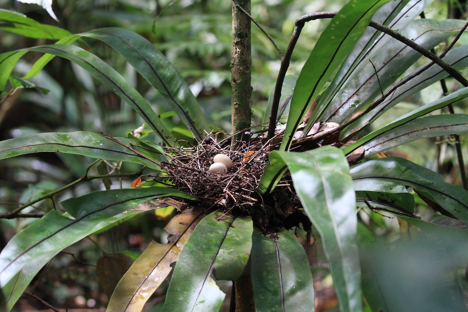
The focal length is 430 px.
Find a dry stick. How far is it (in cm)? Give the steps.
Pixel: (286, 65)
Opposite edges: (266, 138), (309, 14)
Size in pixels = sqrt((309 - 266)^2 + (138 - 14)^2) = 131 px
True size: about 19.4 cm
Distance = focal length * true size / size in pixels = 430 * 19.4 / 131 = 63.7 cm
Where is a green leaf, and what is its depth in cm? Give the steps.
Pixel: (111, 84)
Opposite edges: (51, 44), (173, 142)
Size in pixels = sqrt((173 - 51)^2 + (142 - 44)^2) = 156 px
True size: about 29.3 cm
Distance = focal length * true size / size in pixels = 430 * 29.3 / 156 = 80.8 cm
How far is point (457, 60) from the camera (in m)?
0.74
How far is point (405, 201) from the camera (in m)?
0.68
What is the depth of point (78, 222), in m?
0.59
